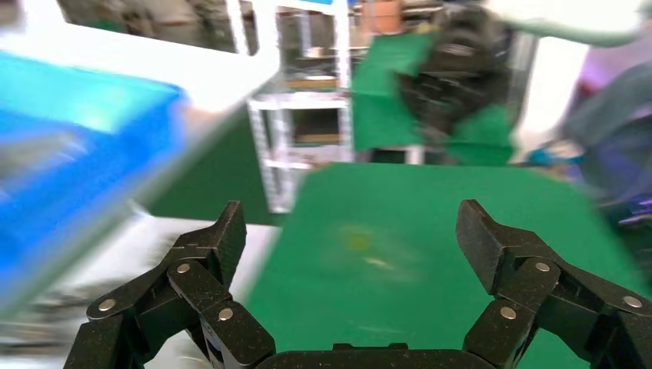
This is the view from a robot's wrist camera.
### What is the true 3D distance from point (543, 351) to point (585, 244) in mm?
My estimate is 233 mm.

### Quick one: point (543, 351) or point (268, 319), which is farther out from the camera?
Point (268, 319), I'd say.

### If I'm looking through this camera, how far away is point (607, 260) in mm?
523 mm from the camera.

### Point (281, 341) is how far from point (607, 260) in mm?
Around 522 mm.

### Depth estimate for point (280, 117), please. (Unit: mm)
About 1671 mm from the camera.

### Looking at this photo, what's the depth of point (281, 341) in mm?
Estimated at 480 mm.

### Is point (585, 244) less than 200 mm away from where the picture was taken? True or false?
False.

